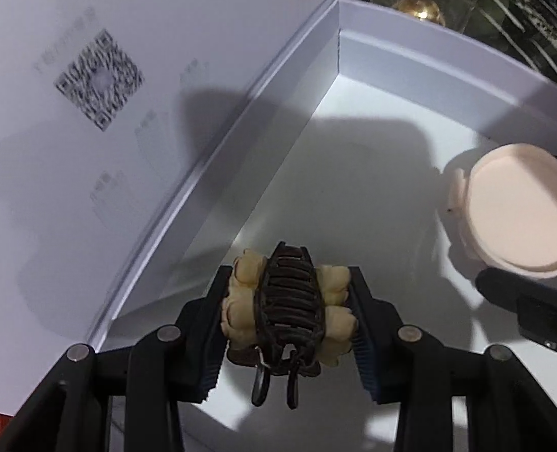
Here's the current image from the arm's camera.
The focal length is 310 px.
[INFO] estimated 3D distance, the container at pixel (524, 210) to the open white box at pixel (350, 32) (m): 0.119
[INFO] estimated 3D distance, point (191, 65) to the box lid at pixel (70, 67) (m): 0.037
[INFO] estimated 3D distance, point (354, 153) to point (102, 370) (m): 0.144
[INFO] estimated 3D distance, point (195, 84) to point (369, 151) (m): 0.099
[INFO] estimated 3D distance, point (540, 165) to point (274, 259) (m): 0.121
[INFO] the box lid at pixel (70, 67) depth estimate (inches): 2.2
